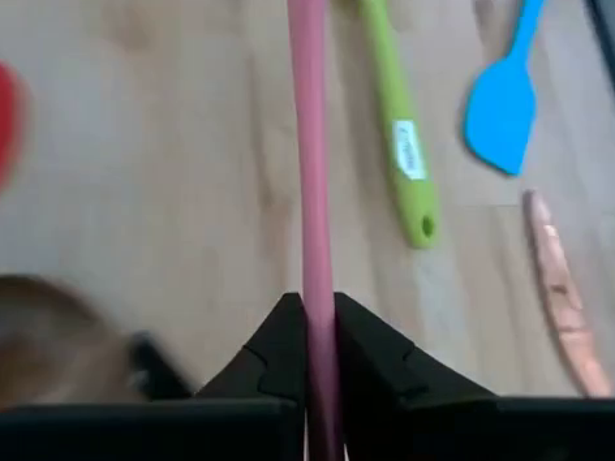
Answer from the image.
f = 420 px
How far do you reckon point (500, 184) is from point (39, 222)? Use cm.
21.5
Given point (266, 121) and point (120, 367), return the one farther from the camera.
point (266, 121)
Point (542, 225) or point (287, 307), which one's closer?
point (287, 307)
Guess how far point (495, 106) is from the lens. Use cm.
23.5
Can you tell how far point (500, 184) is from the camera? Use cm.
22.6
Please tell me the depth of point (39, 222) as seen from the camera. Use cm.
14.8
